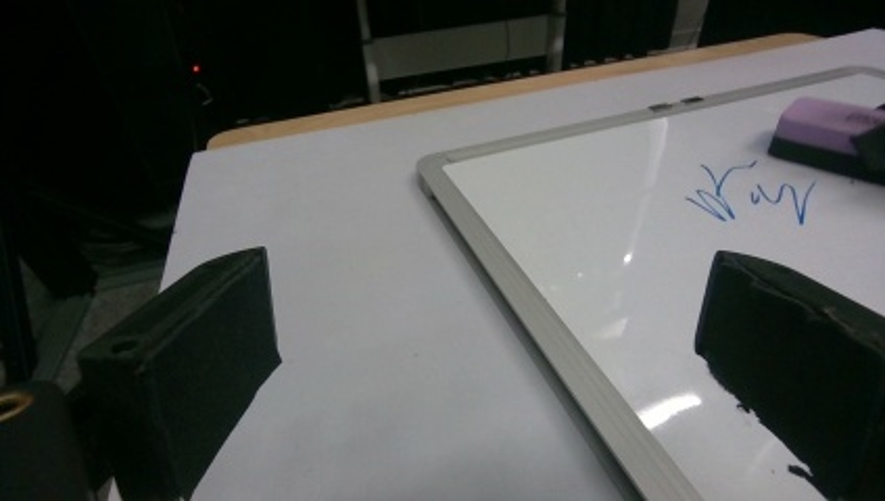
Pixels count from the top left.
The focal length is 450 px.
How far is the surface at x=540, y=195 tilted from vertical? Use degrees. 89 deg
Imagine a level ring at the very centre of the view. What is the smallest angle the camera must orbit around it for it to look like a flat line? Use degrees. 38 deg
